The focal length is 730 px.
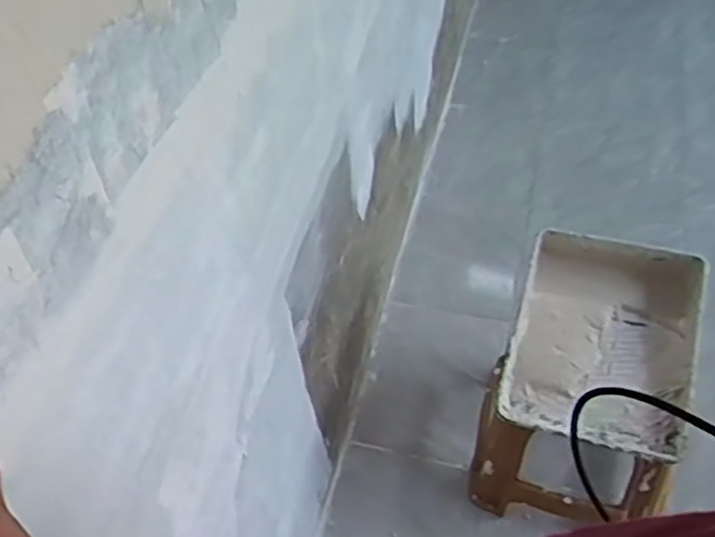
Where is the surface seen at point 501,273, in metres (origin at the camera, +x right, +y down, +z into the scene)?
(0.375, 0.013, 1.928)

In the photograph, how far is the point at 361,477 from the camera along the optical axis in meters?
1.55

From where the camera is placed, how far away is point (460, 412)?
5.319 ft

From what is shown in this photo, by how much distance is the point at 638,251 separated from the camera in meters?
1.23

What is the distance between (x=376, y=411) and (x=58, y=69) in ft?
4.20

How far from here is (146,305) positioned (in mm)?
640

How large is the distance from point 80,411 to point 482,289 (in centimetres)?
145.0

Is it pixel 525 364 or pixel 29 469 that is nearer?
pixel 29 469

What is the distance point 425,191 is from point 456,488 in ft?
2.77

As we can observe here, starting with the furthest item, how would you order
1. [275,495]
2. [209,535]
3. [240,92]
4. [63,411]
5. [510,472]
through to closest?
[510,472] > [275,495] > [209,535] > [240,92] > [63,411]

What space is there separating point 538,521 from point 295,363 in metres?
0.63

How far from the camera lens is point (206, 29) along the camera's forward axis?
657 mm

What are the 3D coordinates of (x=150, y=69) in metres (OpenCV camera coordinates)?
(-0.167, -0.160, 0.579)

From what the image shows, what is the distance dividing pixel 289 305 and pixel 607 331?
0.53m

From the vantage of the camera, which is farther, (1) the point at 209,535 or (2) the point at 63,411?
(1) the point at 209,535

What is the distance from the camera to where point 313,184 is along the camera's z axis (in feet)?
3.53

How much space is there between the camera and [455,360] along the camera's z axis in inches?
66.50

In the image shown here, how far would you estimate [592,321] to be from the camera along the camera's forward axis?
1.23 metres

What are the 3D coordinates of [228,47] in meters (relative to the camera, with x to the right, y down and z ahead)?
(-0.126, -0.216, 0.708)

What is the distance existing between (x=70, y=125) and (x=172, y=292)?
0.23 meters

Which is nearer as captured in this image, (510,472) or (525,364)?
(525,364)

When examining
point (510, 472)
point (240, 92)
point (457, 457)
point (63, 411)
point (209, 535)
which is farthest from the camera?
point (457, 457)

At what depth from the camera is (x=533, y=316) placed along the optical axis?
4.075 feet
